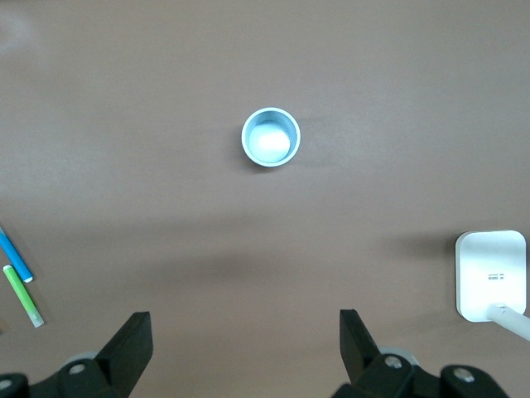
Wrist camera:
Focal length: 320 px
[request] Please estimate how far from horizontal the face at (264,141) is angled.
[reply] 3 deg
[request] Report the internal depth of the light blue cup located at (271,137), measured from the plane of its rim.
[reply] 8.4 cm
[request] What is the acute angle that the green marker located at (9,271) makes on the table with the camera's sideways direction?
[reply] 66 deg
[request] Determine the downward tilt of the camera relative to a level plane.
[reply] 85 deg
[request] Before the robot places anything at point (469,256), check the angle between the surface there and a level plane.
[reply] 1 deg
